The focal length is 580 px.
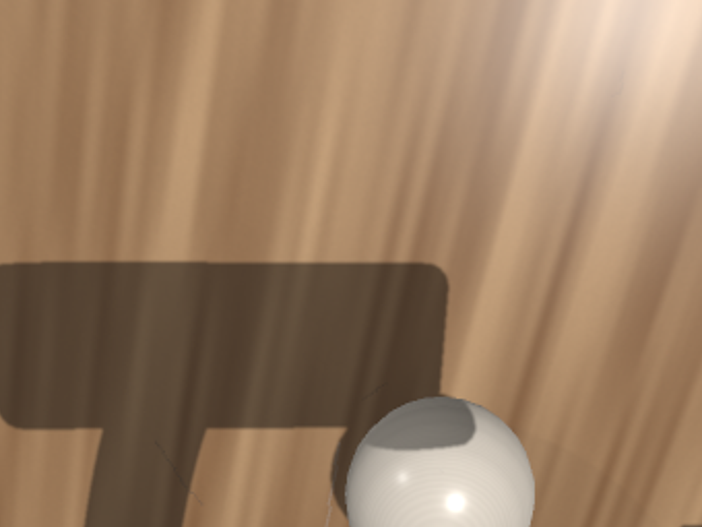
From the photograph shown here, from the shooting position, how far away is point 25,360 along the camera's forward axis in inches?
3.95

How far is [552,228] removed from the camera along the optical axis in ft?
0.276

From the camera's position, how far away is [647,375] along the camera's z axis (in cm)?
8.5

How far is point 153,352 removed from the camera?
0.097m

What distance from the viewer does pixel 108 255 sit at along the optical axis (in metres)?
0.096

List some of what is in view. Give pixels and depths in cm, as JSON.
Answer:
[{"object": "ball", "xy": [440, 494], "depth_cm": 6.6}]
